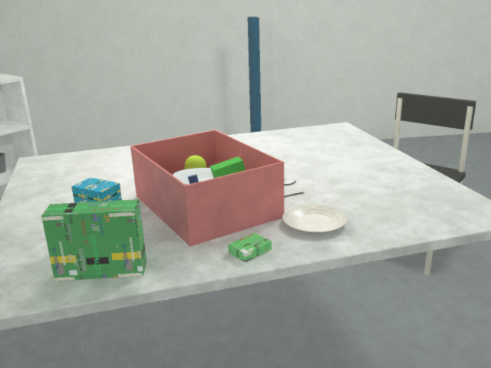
Tell me if the plate at (x=314, y=218) is nearer to the camera than 3 meters. -> Yes.
If I drew a straight line from the plate at (x=314, y=218) to the box at (x=228, y=167), how long would it be? A rough figure will do. -> 0.3 meters.
How much further from the camera does pixel (x=81, y=325) appear to be than the box at (x=228, y=167)? A rough figure will do. -> 0.9 meters.
Is pixel (x=285, y=340) located more distant from the camera compared to pixel (x=246, y=173)? -> Yes.
What's the depth to pixel (x=223, y=113)? A rough figure will do. -> 4.6 meters.
